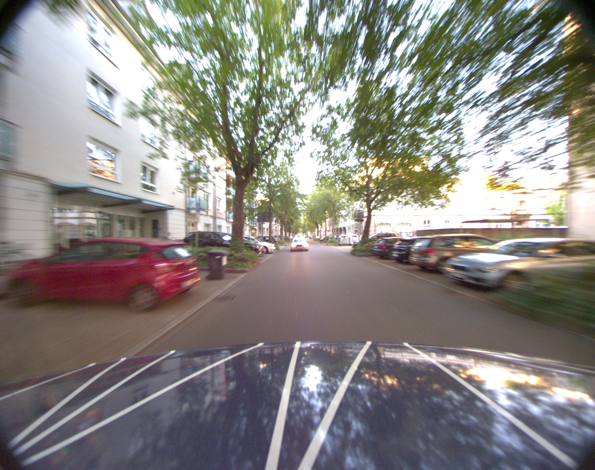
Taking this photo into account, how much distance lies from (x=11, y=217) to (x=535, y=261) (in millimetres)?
15186

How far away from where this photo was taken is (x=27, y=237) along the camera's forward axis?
6.83 metres

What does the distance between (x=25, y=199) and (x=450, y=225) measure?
137 ft

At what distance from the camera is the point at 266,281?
7.81 meters

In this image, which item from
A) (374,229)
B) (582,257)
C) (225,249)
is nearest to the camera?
(582,257)

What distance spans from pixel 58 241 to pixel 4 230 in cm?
321

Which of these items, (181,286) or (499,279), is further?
(499,279)

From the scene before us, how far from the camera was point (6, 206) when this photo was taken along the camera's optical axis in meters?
6.35

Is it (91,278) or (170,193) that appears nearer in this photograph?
(91,278)

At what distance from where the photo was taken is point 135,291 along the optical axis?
4163 mm

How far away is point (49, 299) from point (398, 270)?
37.7ft

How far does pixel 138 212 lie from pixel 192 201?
151 inches

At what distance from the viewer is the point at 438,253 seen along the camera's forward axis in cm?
815

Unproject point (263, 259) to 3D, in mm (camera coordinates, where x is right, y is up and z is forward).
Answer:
(-2381, -1550, 14322)

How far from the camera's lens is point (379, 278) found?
27.1 feet

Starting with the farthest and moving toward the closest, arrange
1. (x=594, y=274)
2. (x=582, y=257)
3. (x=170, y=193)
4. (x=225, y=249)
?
(x=170, y=193) > (x=225, y=249) > (x=582, y=257) > (x=594, y=274)

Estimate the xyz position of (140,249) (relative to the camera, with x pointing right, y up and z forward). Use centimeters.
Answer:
(-343, -26, 452)

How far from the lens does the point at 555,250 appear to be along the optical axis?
5570 millimetres

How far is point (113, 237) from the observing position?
449 inches

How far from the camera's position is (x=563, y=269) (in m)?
5.28

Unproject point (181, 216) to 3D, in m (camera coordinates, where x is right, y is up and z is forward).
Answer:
(-8.79, 1.57, 15.62)

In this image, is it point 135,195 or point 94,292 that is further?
point 135,195

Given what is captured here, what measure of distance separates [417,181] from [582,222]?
49.0ft
